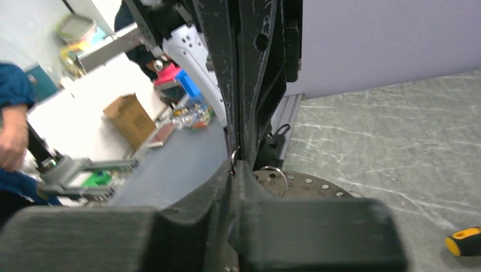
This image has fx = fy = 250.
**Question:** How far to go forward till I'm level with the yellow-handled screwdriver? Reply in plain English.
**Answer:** 0.007 m more.

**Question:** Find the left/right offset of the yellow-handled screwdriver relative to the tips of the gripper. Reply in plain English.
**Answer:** Close to 0.261 m to the right.

